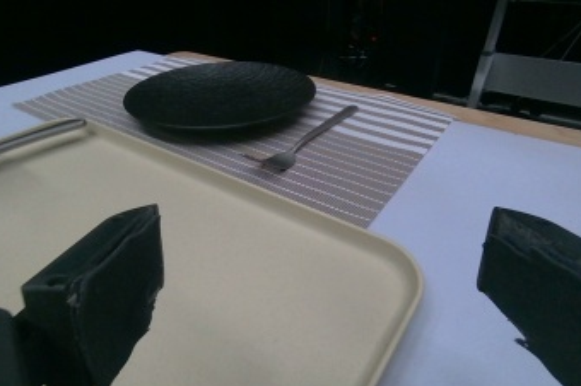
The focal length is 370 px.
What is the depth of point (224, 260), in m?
0.225
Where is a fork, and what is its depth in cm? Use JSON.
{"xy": [281, 161], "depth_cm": 32.4}
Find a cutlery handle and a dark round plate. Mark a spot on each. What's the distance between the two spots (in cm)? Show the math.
Cutlery handle: at (35, 135), depth: about 35.6 cm
Dark round plate: at (221, 93), depth: about 44.1 cm
Offset in the image plane: about 17.9 cm
Depth offset = 44.1 - 35.6 = 8.5 cm
Straight-line distance = sqrt(offset in the image plane^2 + depth offset^2) = sqrt(17.9^2 + 8.5^2) = 19.8 cm
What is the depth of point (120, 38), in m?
0.962
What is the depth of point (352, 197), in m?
0.281
